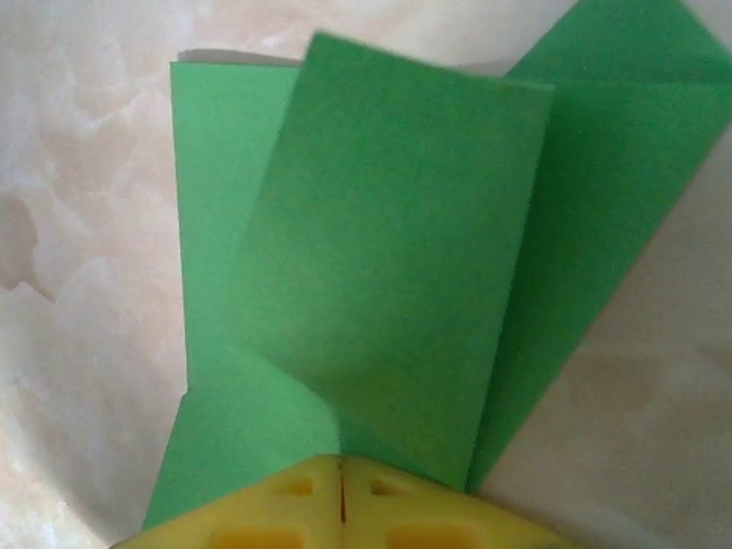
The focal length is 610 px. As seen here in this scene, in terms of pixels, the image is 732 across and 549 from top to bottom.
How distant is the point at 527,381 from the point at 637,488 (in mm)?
16

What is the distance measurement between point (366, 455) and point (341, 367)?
0.048ft

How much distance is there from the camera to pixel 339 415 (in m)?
0.089

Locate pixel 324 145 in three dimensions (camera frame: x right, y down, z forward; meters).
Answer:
(-0.005, -0.016, 0.074)

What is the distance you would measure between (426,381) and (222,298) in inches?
1.58

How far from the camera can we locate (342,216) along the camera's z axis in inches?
2.97

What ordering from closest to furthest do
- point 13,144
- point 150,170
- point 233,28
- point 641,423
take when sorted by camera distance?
point 641,423, point 233,28, point 150,170, point 13,144

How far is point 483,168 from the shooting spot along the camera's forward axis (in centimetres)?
6.2

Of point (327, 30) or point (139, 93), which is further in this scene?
point (139, 93)

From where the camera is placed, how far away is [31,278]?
153 millimetres

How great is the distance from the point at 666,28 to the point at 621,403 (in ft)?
0.122

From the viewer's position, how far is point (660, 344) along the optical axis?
6.1 centimetres

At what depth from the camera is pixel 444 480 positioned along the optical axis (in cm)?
8.0

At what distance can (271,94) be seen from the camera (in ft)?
0.271

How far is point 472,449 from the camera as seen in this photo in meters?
0.076

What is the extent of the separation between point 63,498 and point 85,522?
0.042 feet

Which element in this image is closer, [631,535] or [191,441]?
[631,535]

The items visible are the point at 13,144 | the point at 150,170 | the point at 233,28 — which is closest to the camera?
the point at 233,28

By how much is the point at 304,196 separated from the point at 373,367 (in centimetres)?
2.4

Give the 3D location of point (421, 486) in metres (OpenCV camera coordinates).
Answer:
(0.007, 0.028, 0.081)

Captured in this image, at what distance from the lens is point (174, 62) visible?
0.319 feet

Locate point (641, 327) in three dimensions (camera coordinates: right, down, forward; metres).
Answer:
(0.028, 0.005, 0.062)

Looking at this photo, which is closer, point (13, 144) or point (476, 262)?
point (476, 262)
